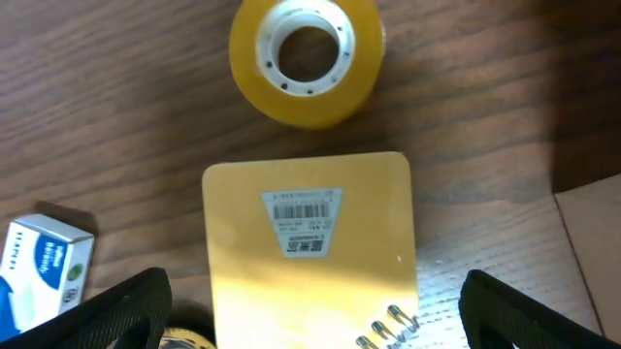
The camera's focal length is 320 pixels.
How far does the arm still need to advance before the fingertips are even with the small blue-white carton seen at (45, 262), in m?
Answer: 0.027
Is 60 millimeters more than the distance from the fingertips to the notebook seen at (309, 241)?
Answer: Yes.
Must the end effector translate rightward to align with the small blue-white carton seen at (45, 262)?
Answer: No.
